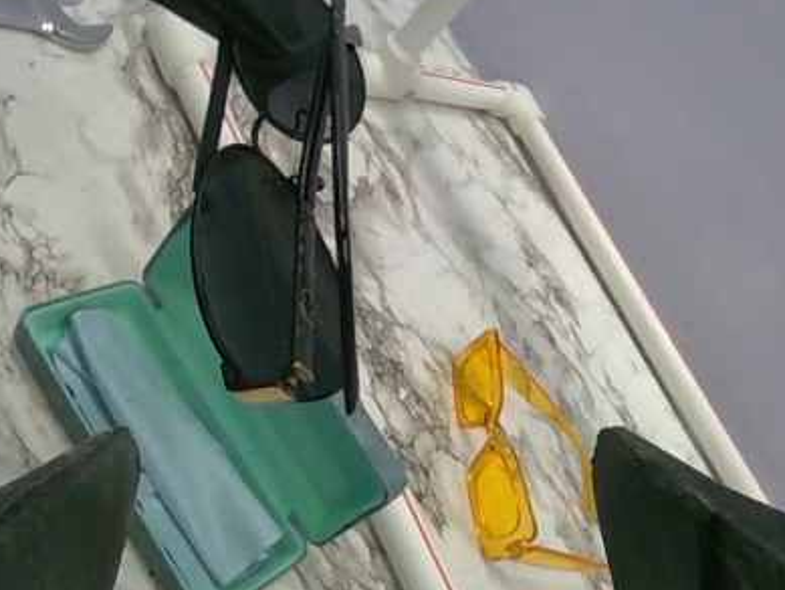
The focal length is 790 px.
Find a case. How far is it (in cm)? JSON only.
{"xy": [321, 467], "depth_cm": 36.7}
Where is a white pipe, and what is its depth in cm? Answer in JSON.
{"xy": [178, 45], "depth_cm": 49.2}
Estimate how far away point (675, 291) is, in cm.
71.0
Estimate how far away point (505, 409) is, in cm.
55.0
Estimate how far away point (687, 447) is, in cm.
67.3
